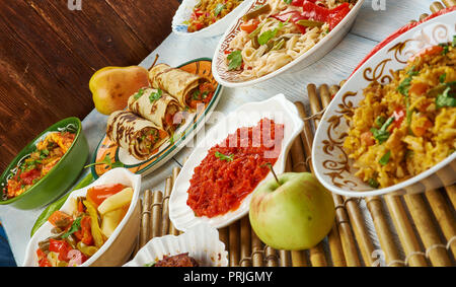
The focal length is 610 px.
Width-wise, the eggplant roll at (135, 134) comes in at 47mm.
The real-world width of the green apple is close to 71mm.
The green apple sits 506mm from the camera.
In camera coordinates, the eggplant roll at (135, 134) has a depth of 806mm.
